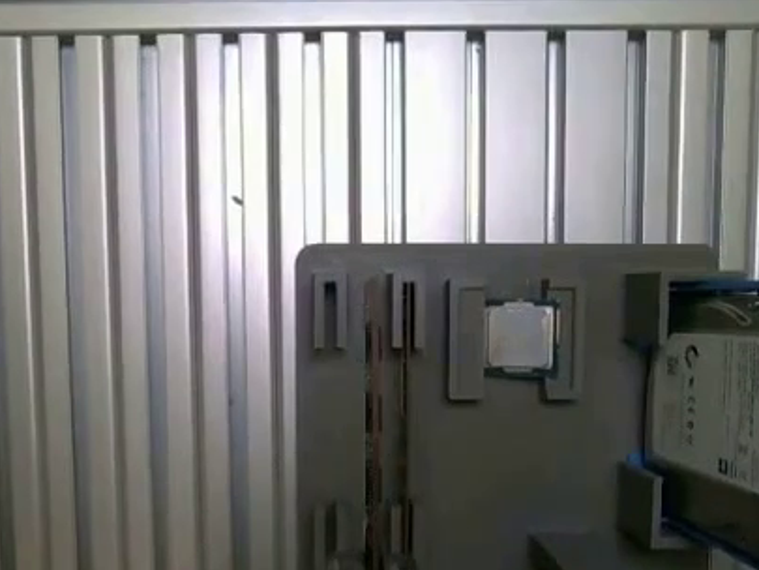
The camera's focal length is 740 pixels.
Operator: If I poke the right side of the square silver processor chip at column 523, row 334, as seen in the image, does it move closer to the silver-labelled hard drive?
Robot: no
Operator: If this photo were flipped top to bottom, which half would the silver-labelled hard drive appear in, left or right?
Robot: right
